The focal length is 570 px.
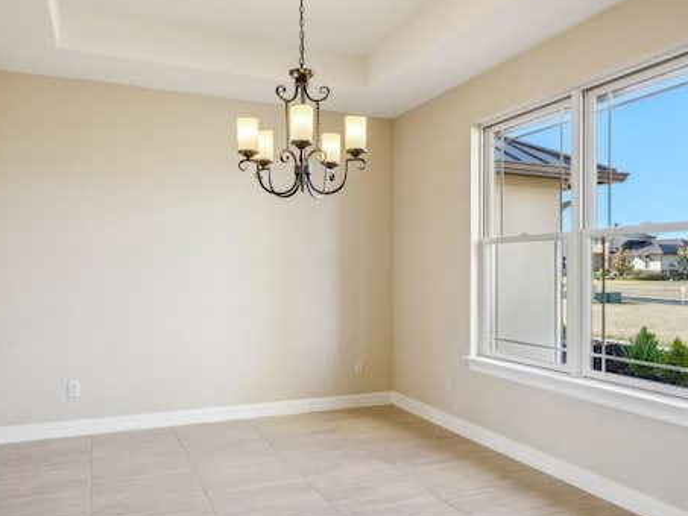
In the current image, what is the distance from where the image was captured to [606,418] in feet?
10.6

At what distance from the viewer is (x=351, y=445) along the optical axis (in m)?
4.12

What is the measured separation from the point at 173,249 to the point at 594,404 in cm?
321

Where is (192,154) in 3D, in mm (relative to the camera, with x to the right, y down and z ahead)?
(-1247, -851, 4675)

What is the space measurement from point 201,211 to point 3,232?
56.9 inches

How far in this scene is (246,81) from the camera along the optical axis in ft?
14.5

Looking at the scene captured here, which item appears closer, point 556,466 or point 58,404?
point 556,466

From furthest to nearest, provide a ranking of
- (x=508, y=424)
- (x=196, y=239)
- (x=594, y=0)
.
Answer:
1. (x=196, y=239)
2. (x=508, y=424)
3. (x=594, y=0)

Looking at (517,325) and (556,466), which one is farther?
(517,325)

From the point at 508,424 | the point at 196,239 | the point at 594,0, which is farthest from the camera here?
the point at 196,239

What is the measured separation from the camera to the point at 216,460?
3770 millimetres

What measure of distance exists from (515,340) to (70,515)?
119 inches

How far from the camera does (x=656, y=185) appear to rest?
313 centimetres

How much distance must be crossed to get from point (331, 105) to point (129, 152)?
5.74 ft

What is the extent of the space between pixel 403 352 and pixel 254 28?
302 centimetres

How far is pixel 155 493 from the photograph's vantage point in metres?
3.21

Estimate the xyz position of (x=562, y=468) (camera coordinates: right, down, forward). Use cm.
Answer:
(131, 126, 349)

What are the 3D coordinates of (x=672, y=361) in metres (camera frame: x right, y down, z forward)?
(1.70, 0.54, 3.03)

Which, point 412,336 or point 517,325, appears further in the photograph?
point 412,336

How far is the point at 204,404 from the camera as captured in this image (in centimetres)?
467

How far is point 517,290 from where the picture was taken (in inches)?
164

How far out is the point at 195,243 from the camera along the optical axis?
184 inches

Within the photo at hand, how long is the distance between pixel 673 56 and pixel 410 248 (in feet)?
8.51
